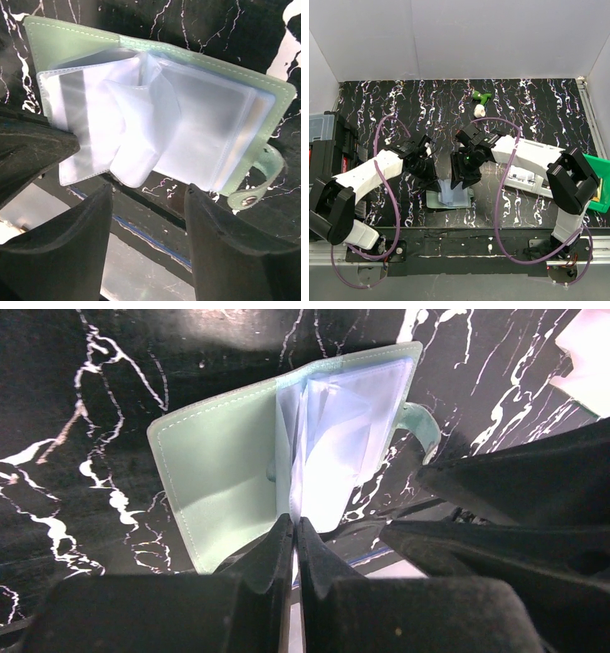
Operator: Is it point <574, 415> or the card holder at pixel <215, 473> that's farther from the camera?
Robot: Point <574, 415>.
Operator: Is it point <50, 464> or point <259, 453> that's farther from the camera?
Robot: Point <259, 453>.
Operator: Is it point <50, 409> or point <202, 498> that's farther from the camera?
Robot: Point <202, 498>.
